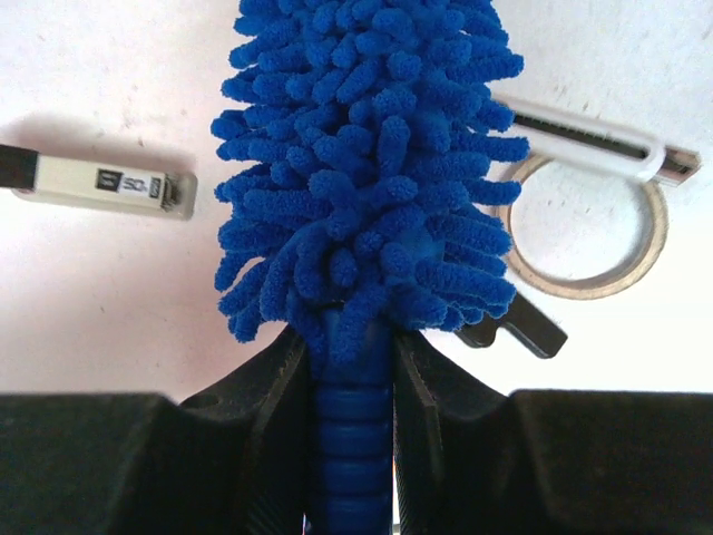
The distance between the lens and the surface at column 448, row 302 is 126 mm.
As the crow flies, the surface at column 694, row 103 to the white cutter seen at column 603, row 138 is 65 mm.
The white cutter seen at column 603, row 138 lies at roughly 240 mm from the camera.
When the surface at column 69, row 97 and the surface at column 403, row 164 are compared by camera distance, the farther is the surface at column 69, row 97.
